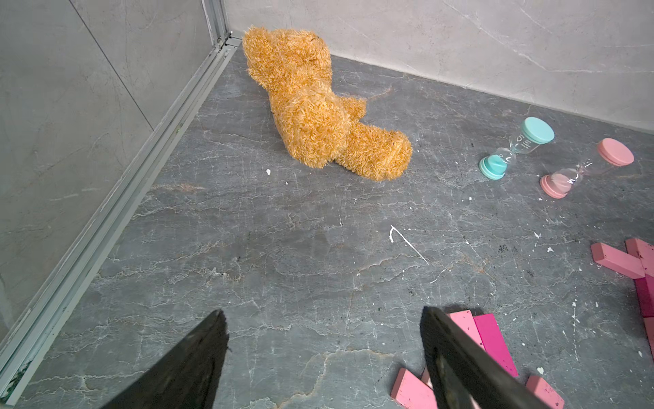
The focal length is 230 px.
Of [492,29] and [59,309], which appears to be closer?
[59,309]

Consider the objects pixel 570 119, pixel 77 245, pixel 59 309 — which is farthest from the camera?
pixel 570 119

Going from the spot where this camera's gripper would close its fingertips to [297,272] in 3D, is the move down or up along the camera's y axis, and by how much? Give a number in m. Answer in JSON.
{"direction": "down", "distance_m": 0.040}

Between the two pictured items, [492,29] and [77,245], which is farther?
[492,29]

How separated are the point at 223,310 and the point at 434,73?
0.599 metres

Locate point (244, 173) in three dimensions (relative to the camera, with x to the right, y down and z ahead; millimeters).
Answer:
(-126, -33, 351)

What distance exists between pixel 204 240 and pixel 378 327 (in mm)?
241

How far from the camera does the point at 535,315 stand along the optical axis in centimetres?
29.8

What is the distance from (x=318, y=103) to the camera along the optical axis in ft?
0.662

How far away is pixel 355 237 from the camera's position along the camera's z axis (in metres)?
0.321

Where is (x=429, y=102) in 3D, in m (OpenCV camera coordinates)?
(0.216, -0.183, 0.478)

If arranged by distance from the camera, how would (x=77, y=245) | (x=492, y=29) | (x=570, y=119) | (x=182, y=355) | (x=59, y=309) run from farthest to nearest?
(x=570, y=119) → (x=492, y=29) → (x=77, y=245) → (x=59, y=309) → (x=182, y=355)

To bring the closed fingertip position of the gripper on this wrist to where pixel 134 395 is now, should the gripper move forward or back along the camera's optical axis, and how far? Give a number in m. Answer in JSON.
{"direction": "back", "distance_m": 0.037}

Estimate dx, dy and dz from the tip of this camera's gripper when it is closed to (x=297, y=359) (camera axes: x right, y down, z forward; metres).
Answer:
(-0.031, 0.116, 0.153)

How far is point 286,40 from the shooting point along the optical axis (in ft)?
1.125

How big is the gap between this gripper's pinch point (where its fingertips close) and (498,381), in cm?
5.9

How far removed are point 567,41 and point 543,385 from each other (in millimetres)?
561

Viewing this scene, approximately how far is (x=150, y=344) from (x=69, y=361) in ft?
0.235

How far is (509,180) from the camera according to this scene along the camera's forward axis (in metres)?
0.403

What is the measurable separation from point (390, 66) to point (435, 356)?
568mm

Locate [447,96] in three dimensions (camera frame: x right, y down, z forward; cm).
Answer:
(26.2, -20.2, 49.5)

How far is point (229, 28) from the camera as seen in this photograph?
20.74 inches

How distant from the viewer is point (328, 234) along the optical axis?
319mm

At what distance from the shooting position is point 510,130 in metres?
0.467

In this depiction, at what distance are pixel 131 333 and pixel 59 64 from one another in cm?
29.9

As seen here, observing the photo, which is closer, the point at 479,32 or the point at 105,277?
the point at 105,277

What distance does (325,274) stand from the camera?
293mm
